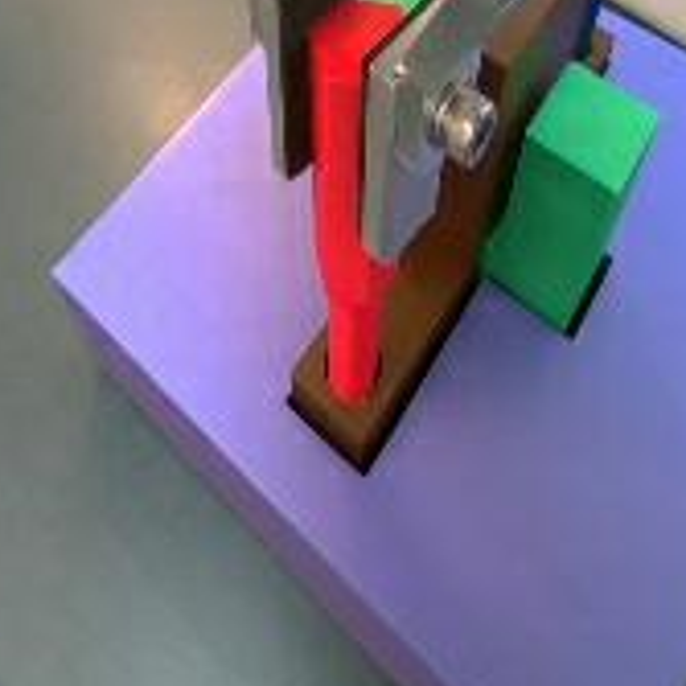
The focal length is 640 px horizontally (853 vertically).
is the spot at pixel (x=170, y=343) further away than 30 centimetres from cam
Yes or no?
no

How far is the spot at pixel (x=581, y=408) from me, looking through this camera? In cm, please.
21.6 centimetres

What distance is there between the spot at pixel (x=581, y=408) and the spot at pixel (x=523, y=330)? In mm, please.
28 millimetres

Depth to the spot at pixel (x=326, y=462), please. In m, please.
0.209 metres

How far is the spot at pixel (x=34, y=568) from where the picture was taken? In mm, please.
249 millimetres

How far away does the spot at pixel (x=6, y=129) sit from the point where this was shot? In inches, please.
13.4 inches

